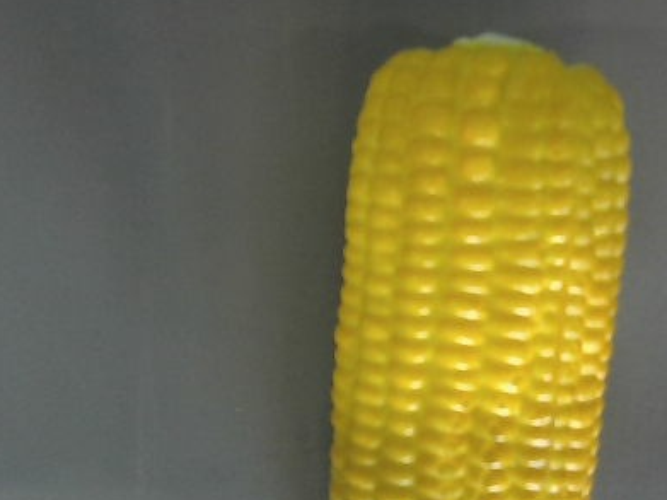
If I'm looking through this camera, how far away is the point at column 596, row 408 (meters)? It's roughly 0.139 metres from the lens.
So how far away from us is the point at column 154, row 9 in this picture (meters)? 0.170 metres, roughly.
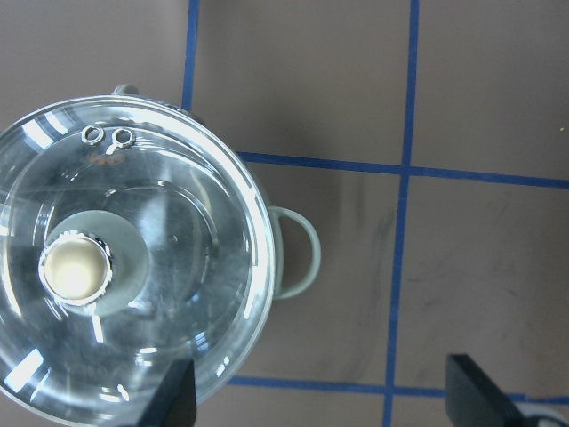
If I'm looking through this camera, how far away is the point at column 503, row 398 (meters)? It's roughly 0.113 metres from the lens.
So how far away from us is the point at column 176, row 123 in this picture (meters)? 0.307 metres, roughly.
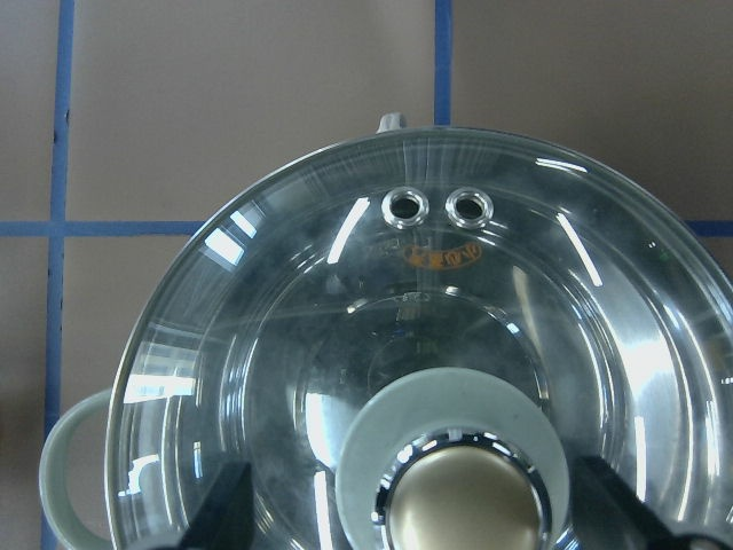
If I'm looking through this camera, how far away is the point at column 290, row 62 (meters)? It's roughly 0.336 metres from the lens.
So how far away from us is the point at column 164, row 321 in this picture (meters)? 0.194 metres, roughly.
